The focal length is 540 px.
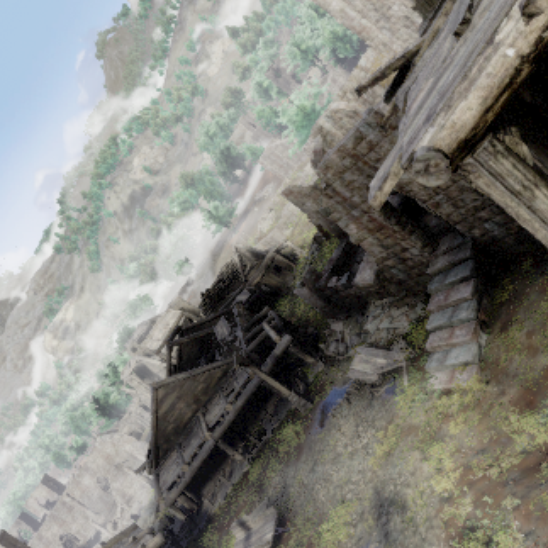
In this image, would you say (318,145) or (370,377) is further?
(318,145)

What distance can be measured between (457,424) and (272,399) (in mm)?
16258

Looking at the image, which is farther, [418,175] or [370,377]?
[370,377]

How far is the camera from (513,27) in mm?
3849

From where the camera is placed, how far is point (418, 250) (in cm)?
2269

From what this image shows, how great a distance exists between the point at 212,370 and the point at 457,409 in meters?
17.2

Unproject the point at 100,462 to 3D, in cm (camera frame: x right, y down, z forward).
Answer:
(-2545, 2721, 8096)

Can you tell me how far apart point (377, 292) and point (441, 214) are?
6.56 metres

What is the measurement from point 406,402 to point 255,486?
11.3 metres

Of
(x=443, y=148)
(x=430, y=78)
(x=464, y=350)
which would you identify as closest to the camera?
(x=443, y=148)

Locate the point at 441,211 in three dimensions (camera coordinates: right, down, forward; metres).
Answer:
(6.18, -2.40, 20.22)

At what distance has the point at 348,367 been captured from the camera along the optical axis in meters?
27.4

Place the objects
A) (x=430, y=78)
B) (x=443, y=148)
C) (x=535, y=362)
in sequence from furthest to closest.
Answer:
(x=535, y=362), (x=430, y=78), (x=443, y=148)

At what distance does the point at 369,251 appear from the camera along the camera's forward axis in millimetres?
24434

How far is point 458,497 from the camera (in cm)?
1601

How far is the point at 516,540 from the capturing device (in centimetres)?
1352

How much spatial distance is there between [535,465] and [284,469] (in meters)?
14.0

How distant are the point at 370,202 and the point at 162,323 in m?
66.0

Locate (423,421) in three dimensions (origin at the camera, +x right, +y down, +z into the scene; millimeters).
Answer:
(5150, 5025, 19605)

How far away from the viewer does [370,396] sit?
23330 millimetres

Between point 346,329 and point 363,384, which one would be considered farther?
point 346,329

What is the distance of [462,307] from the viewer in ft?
66.2

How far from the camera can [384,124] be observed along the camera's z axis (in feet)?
23.3
